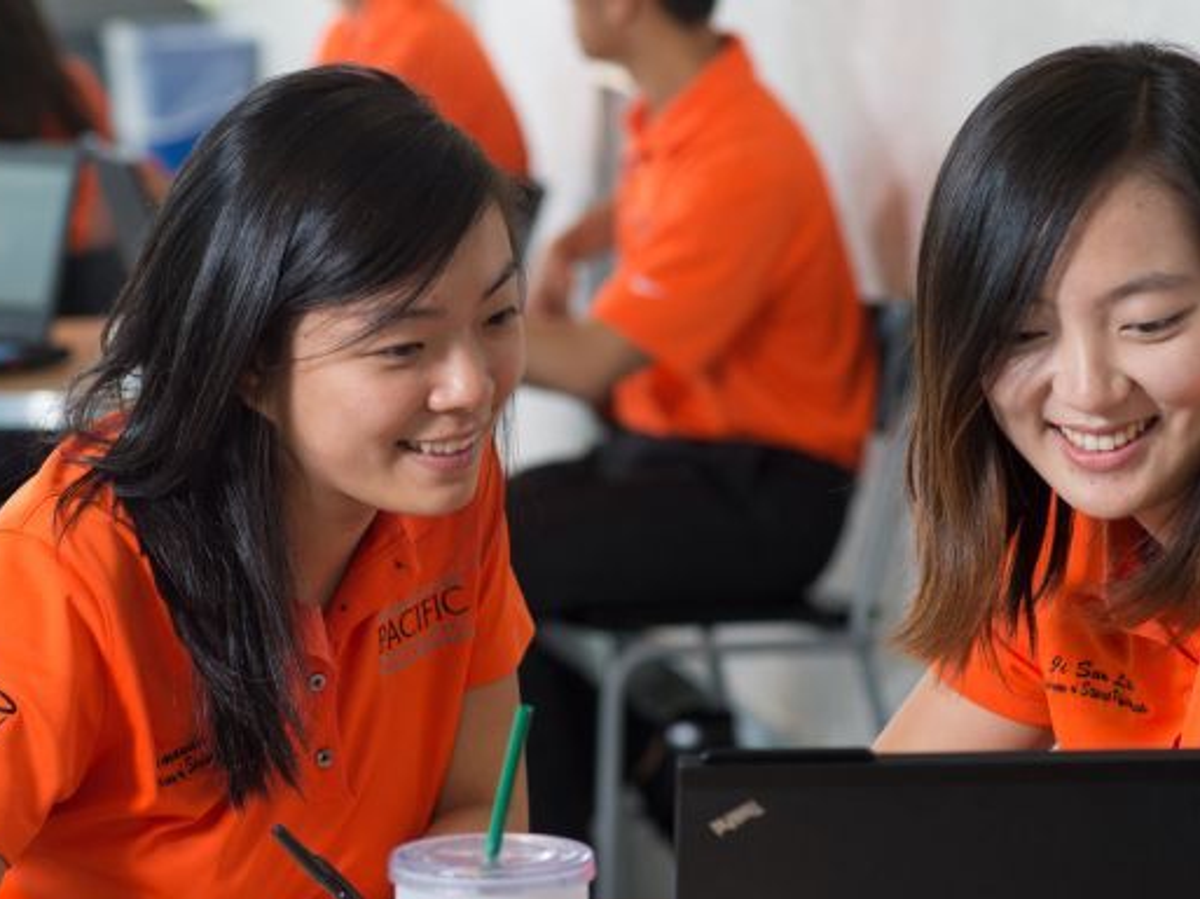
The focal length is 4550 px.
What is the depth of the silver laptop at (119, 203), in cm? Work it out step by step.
Edge pixels: (88, 139), (131, 268)
Real span ≈ 19.1 cm
Span in pixels = sqrt((131 - 88)^2 + (268 - 139)^2) = 136 px
Depth = focal length * real span / span in pixels = 4550 * 19.1 / 136 = 639.0 cm
